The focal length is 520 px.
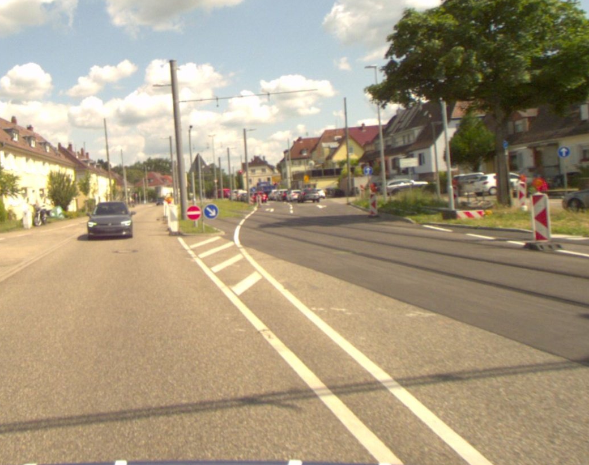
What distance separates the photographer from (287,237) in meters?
21.0

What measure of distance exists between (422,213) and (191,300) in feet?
62.3

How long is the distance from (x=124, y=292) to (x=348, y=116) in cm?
6066

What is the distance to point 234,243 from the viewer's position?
18268mm

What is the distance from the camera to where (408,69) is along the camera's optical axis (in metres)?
25.2

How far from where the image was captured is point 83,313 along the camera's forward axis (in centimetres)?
707

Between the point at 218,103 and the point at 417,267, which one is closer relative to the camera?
the point at 417,267

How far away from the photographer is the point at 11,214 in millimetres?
33748

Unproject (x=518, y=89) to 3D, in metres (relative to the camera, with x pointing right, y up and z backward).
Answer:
(7.91, 5.58, -23.55)

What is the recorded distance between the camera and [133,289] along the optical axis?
9.39m

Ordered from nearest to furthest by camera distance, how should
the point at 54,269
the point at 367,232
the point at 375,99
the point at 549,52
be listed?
1. the point at 54,269
2. the point at 367,232
3. the point at 549,52
4. the point at 375,99

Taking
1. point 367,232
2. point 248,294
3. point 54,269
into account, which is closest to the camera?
point 248,294

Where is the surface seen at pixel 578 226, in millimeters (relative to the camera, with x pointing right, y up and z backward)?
(7791, 246, -19050)

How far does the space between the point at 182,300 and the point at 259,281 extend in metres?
2.30

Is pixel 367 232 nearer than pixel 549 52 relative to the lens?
Yes

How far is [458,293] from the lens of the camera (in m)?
9.55

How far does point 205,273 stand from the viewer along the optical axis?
11.6 m

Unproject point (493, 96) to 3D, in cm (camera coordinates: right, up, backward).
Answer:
(736, 561, -2451)

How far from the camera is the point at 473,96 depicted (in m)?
24.9

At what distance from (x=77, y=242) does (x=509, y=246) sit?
1355cm

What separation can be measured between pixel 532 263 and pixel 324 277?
4.52m

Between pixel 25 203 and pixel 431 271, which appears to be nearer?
pixel 431 271

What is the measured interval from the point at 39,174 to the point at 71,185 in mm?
4138
